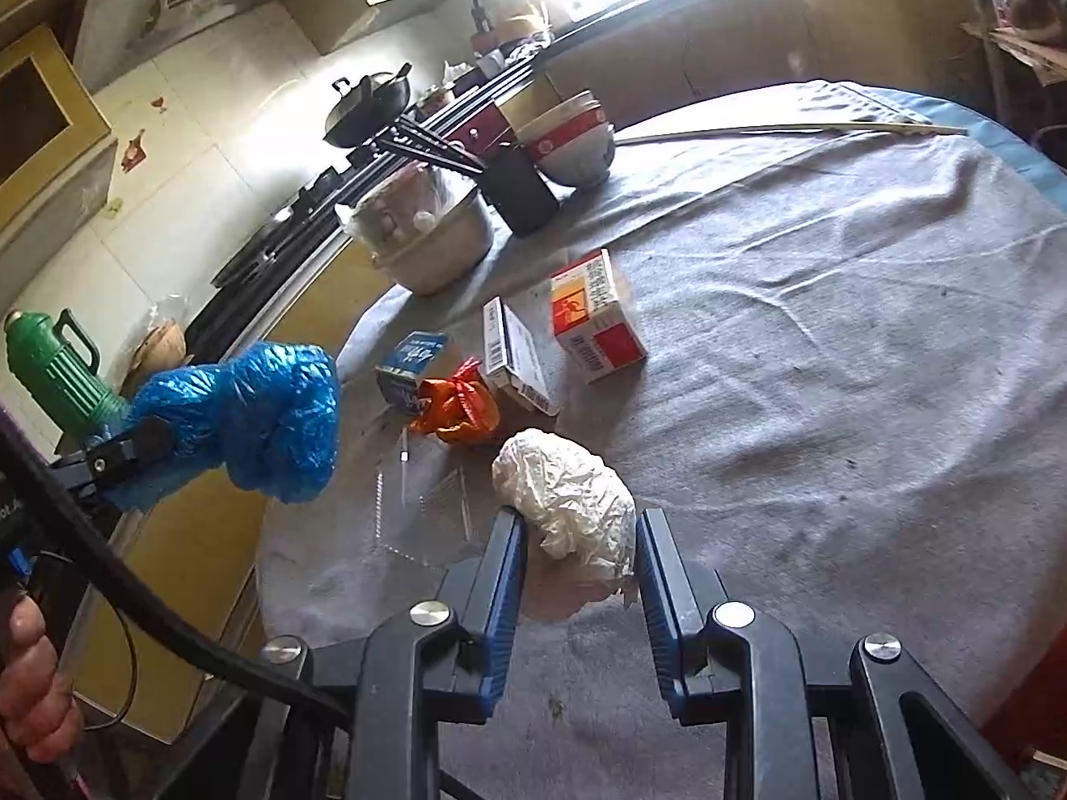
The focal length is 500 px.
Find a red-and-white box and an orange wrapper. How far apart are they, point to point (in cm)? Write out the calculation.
Red-and-white box: at (592, 298), depth ≈ 32.0 cm
Orange wrapper: at (461, 411), depth ≈ 34.4 cm
Gap in the image plane ≈ 11.7 cm
Depth gap = 34.4 − 32.0 = 2.4 cm
Distance = √(gap in the image plane² + depth gap²) = √(11.7² + 2.4²) = 11.9 cm
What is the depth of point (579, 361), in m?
0.328
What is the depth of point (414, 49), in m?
1.674
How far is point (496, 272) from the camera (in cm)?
57.0
